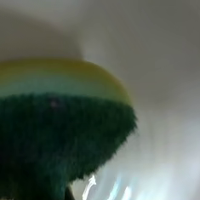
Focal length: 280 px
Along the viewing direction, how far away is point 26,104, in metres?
0.078 m
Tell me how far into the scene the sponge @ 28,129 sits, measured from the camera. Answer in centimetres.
7.7 cm
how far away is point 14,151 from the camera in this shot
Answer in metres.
0.077 m
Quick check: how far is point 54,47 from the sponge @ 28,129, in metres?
0.030 m
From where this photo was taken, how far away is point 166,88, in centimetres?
11.7 cm
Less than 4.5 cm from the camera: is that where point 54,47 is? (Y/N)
N
